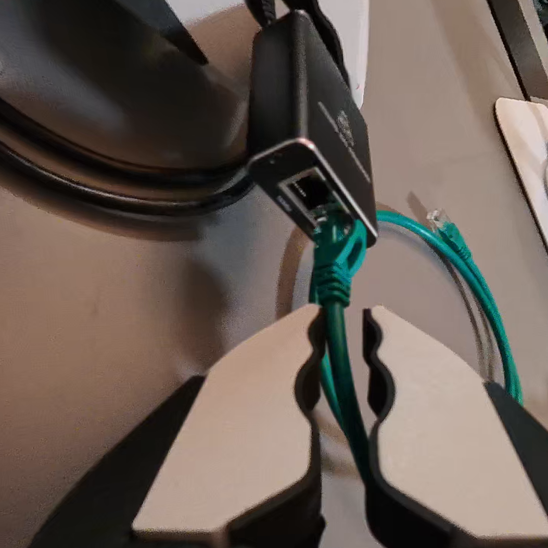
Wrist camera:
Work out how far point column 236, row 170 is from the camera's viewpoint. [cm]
approx. 19.8 cm
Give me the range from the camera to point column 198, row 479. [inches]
approx. 2.8 in
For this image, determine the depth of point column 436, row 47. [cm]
approx. 36.0 cm
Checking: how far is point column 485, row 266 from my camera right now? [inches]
approx. 11.6 in
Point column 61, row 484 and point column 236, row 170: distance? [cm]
approx. 13.5 cm
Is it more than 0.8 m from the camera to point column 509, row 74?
no
